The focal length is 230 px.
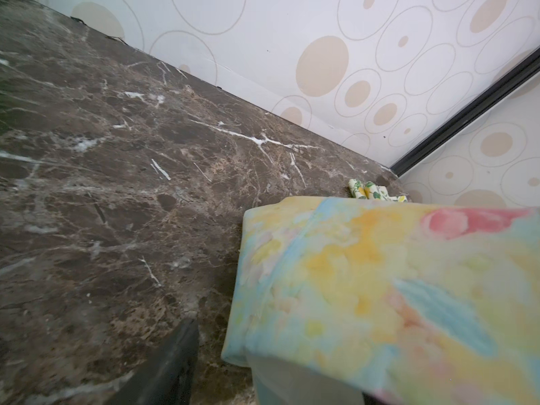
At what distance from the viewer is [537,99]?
0.494 metres

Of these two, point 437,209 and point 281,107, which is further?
point 281,107

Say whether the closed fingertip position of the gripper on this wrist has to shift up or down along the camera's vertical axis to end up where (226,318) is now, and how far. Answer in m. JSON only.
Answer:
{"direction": "down", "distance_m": 0.034}

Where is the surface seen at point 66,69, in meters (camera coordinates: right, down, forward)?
(-0.198, -0.122, 0.227)

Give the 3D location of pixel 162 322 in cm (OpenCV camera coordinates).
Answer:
(-7.3, 7.6, 15.6)

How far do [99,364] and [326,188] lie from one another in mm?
333

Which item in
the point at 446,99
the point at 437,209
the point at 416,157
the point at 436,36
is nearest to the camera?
the point at 437,209

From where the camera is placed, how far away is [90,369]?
127 mm

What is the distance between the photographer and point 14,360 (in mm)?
115

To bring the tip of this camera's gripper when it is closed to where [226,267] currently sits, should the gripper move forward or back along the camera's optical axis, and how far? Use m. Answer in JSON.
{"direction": "forward", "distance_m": 0.110}

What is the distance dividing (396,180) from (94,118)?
661 millimetres

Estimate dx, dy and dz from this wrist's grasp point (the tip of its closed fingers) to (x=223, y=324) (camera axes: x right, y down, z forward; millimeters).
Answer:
(-37, 37, 83)

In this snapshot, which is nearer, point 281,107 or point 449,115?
point 281,107

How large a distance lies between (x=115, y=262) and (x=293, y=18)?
396 mm

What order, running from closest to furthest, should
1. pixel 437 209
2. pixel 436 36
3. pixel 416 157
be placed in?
pixel 437 209, pixel 436 36, pixel 416 157

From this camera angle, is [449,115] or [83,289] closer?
[83,289]

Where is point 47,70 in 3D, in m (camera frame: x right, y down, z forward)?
(-0.205, -0.115, 0.214)

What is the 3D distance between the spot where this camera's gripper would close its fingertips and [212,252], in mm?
123

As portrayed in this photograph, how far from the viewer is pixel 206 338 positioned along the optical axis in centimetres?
16.5

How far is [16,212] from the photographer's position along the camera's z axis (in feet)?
0.481

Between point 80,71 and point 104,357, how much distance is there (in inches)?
9.86

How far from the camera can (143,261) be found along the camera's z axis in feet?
0.561

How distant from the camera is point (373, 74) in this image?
46.4 cm

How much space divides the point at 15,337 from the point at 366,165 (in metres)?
0.597

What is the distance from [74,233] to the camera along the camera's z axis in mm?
157

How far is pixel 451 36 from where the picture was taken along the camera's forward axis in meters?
0.432

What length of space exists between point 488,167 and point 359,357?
2.337ft
